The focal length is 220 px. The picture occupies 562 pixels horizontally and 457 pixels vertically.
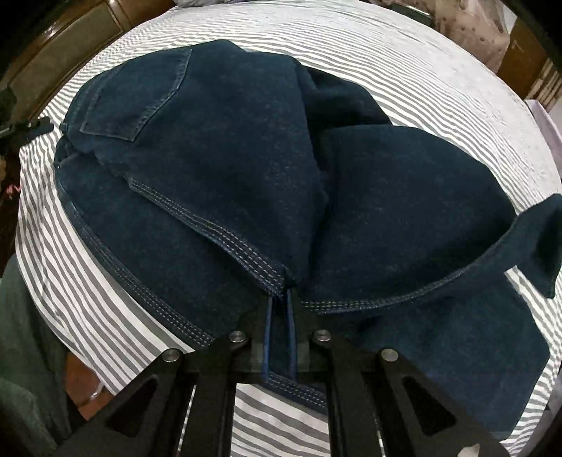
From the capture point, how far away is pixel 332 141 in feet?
0.507

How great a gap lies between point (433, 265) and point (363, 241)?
0.058 m

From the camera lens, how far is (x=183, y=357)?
0.063 m

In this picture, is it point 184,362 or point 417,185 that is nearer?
point 184,362

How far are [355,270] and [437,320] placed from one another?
0.077 m

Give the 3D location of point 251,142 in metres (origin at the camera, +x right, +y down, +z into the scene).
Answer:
(-0.021, -0.064, 0.136)

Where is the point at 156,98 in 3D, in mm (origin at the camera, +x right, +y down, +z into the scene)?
(-132, -146, 162)

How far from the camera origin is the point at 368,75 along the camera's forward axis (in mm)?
203

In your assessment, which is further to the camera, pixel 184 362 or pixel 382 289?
pixel 382 289

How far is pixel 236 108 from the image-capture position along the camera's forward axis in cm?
14.3

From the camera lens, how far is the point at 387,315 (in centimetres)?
12.2

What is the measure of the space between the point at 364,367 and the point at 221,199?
0.123 meters

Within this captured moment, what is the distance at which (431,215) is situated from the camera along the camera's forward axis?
0.434 ft

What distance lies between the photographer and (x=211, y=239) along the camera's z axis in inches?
4.85

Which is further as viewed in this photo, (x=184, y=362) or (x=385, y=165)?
(x=385, y=165)

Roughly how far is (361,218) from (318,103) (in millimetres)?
105

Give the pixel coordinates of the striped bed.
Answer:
(422, 70)

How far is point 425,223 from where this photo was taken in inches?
5.18
